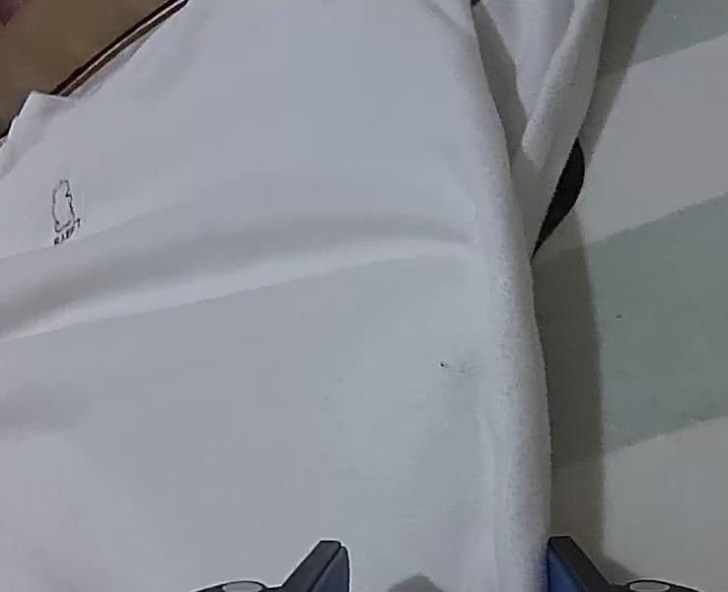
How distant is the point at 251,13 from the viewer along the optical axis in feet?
1.11

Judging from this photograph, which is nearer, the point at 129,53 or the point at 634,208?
the point at 634,208

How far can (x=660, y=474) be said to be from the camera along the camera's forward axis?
15.7cm

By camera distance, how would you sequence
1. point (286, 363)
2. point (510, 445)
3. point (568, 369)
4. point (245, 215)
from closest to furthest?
point (510, 445) → point (568, 369) → point (286, 363) → point (245, 215)

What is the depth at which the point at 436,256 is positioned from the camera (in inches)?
8.56

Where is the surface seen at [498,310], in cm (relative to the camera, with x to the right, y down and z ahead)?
(3.3, 0.3, 18.0)

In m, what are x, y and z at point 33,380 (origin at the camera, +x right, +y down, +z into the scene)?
(-0.149, 0.034, 0.306)

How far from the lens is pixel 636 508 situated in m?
0.16

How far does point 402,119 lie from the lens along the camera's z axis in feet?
0.80

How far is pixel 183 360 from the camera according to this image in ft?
0.84

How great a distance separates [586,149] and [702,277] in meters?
0.06

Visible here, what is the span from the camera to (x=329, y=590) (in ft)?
0.38

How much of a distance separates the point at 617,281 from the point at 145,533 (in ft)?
0.54

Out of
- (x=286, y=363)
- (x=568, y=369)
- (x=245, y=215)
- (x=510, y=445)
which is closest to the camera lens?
(x=510, y=445)

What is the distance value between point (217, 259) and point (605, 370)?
0.495ft

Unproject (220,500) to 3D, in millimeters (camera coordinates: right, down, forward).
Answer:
(-44, 61, 214)

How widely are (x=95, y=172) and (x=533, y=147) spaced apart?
10.03 inches

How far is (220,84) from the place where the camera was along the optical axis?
1.091 feet

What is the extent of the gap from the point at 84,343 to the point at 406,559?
193 millimetres

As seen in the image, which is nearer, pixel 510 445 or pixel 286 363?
pixel 510 445

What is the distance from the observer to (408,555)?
163mm

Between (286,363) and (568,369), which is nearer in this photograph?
(568,369)

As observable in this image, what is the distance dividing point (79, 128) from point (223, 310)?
0.758 feet
